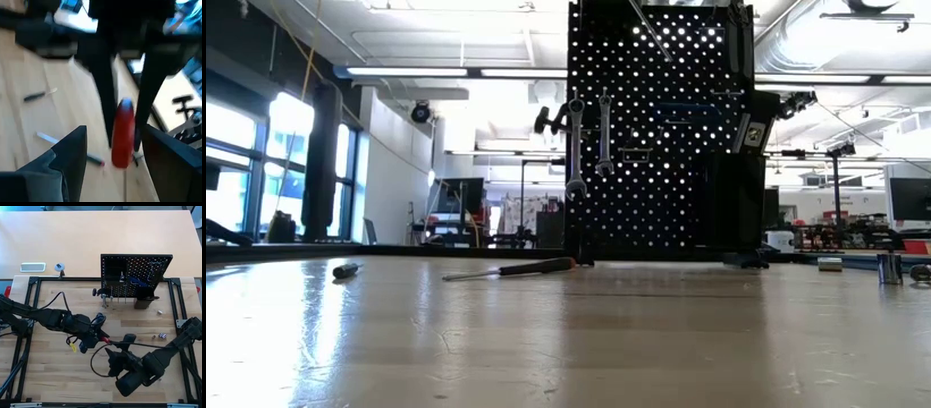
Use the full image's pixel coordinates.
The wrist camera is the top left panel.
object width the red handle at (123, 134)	1.4 centimetres
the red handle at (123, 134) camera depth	11.7 centimetres
